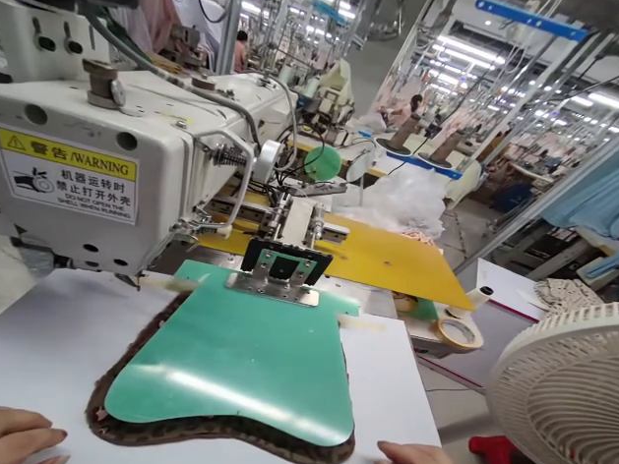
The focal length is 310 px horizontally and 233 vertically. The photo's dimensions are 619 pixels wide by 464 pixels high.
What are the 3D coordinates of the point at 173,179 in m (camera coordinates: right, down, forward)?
(-0.092, -0.045, 0.221)

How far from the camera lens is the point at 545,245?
3616mm

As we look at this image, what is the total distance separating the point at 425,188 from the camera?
90.7 cm

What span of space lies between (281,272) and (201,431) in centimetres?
24.0

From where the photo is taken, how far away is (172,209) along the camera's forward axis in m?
0.239

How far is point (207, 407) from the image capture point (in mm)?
222

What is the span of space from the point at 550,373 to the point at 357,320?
22.0 centimetres

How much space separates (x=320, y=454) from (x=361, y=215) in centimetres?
77.0

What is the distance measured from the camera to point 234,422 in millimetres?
235

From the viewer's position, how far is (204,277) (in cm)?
37.2

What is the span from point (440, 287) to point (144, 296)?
54.3 cm

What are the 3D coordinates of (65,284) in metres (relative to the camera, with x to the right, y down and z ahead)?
(-0.281, 0.080, 0.345)

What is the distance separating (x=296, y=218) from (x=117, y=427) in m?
0.378

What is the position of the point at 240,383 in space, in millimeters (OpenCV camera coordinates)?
(-62, 179, 247)

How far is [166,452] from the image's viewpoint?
0.678ft

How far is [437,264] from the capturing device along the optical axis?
719mm

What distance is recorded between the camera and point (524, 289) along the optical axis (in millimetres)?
1238

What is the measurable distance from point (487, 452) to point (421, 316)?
967mm
